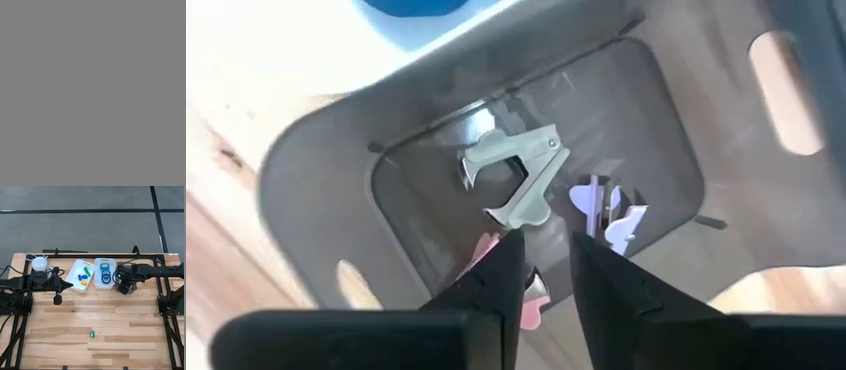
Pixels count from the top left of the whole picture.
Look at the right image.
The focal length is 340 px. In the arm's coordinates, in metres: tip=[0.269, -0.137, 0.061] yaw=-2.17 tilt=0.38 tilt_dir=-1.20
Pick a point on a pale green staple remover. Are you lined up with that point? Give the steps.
Pale green staple remover: pixel (538, 184)
Going straight down, the gripper lands at: (516, 221)
Offset right in the picture ≈ 0.011 m
Offset up in the picture ≈ 0.017 m
Picture right, in the arm's axes = (cos(yaw), sin(yaw)) = (cos(-2.17), sin(-2.17)) = (-0.564, -0.826)
Picture up, in the arm's axes = (-sin(yaw), cos(yaw)) = (0.826, -0.564)
Move = offset right × picture right + offset up × picture up = 0.011 × (-0.564, -0.826) + 0.017 × (0.826, -0.564) = (0.008, -0.019) m
Target = tip + move = (0.269, -0.137) + (0.008, -0.019) = (0.277, -0.156) m
Distance to move = √(0.008² + (-0.019)²) = 0.021 m
Lined up (within 0.02 m)? 0.021 ≥ 0.02, so no
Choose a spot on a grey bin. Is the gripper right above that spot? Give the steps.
Grey bin: pixel (670, 115)
Going straight down, the gripper lands at: (516, 221)
Offset right in the picture ≈ 0.098 m
Offset up in the picture ≈ 0.057 m
Picture right, in the arm's axes = (cos(yaw), sin(yaw)) = (cos(-2.17), sin(-2.17)) = (-0.564, -0.826)
Picture up, in the arm's axes = (-sin(yaw), cos(yaw)) = (0.826, -0.564)
Move = offset right × picture right + offset up × picture up = 0.098 × (-0.564, -0.826) + 0.057 × (0.826, -0.564) = (-0.008, -0.113) m
Target = tip + move = (0.269, -0.137) + (-0.008, -0.113) = (0.261, -0.250) m
Distance to move = √((-0.008)² + (-0.113)²) = 0.113 m
Lined up (within 0.02 m)? 0.113 ≥ 0.02, so no
